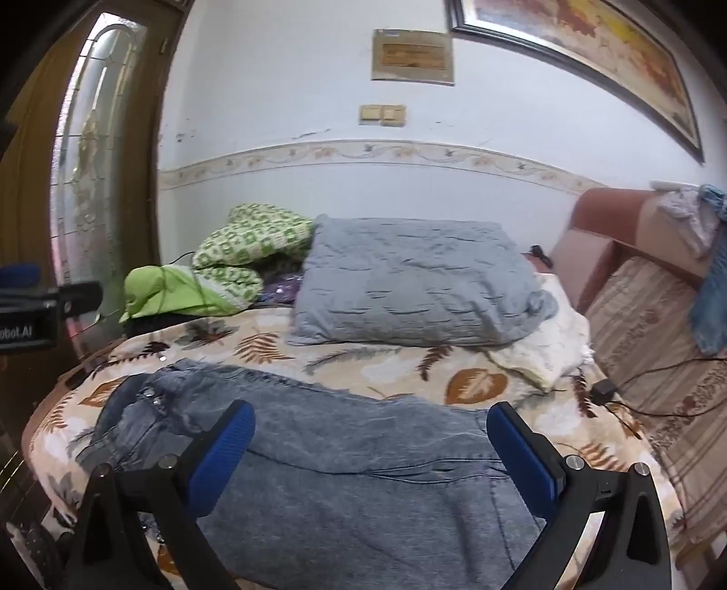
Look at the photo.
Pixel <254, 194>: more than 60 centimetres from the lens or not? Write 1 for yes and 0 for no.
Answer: 1
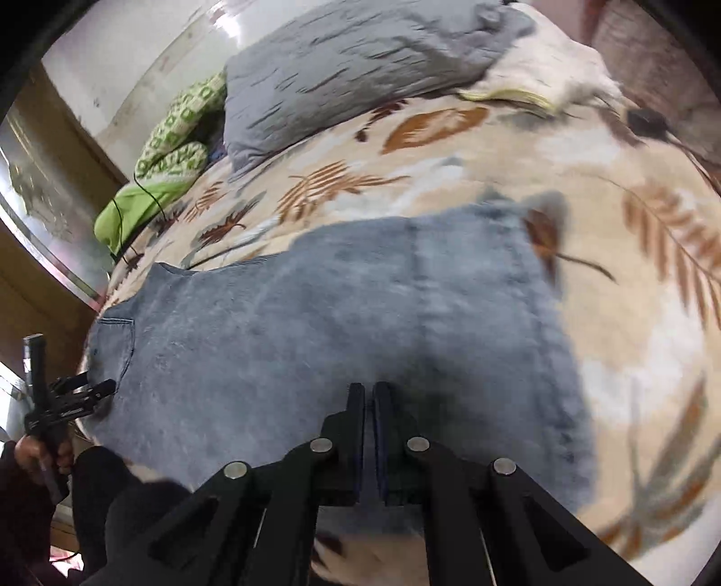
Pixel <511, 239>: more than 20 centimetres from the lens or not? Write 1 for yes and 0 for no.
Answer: 0
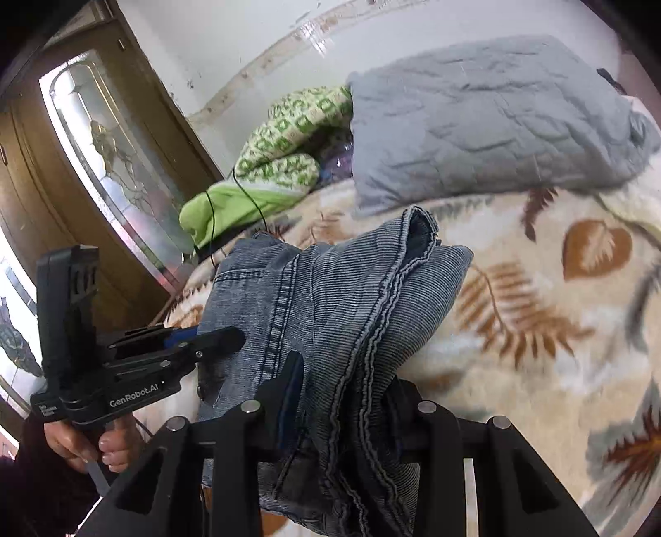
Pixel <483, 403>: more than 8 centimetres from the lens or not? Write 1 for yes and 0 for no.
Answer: 1
